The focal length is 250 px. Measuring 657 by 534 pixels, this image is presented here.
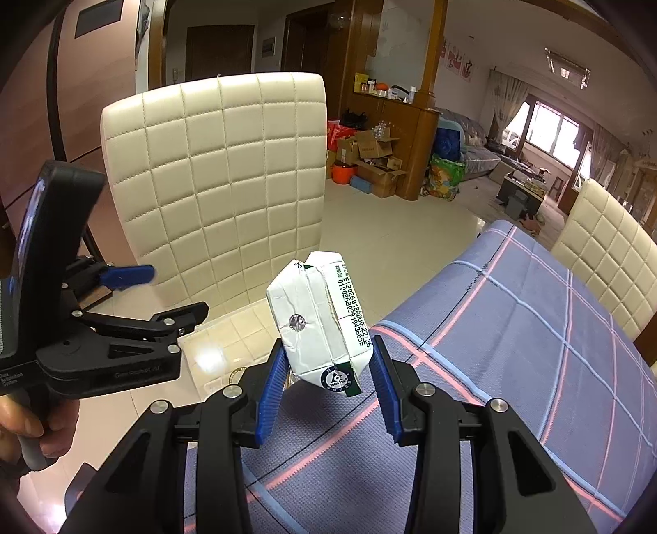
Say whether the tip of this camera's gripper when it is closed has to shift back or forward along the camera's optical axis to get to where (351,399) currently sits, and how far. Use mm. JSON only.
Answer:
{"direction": "forward", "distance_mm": 38}

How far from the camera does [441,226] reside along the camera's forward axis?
189.8cm

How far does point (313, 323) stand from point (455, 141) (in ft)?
8.989

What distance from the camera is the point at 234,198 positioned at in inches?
15.53

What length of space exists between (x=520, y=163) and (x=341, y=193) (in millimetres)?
4325

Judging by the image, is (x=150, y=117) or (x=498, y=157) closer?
(x=150, y=117)

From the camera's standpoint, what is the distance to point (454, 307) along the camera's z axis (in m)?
0.240

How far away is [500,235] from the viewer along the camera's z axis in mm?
374

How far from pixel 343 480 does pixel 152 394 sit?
1007 mm

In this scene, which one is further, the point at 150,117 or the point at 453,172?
the point at 453,172

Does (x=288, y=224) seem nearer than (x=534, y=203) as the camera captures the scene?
Yes

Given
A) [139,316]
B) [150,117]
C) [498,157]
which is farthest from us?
[498,157]

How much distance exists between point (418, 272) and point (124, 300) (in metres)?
1.723

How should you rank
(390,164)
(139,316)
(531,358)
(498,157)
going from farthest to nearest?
(498,157) → (390,164) → (139,316) → (531,358)

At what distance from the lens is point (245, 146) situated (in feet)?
1.156

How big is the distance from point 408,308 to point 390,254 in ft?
4.459

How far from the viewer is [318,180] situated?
0.470 meters

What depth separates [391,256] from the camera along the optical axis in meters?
1.539

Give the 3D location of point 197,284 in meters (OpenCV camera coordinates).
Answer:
(-0.249, 0.009, 0.436)

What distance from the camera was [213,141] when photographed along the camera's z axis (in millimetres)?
317

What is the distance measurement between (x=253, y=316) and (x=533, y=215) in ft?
10.628

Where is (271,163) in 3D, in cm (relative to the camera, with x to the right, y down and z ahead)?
(-9.8, -20.1, 39.7)

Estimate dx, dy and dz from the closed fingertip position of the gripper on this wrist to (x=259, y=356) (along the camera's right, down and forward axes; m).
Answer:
(-0.145, 0.125, 0.370)

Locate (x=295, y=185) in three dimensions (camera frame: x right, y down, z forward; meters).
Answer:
(-0.061, -0.177, 0.449)

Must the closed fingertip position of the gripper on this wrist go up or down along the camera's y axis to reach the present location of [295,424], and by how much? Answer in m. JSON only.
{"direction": "down", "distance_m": 0.062}

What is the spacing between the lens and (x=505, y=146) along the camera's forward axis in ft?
12.881

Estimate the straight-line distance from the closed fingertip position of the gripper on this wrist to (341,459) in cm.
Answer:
8.2
